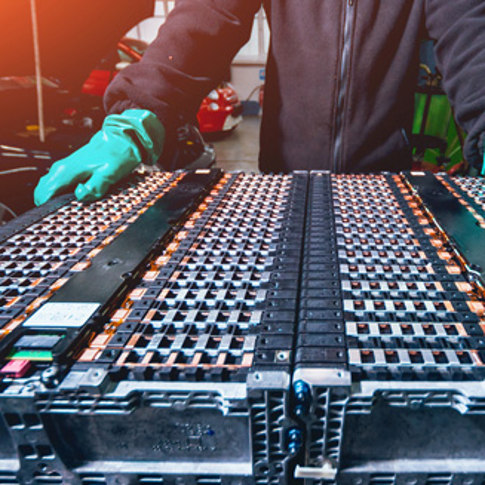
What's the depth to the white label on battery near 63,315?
about 42.6 centimetres
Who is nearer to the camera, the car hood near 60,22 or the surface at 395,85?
the surface at 395,85
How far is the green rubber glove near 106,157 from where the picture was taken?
about 71.3 centimetres
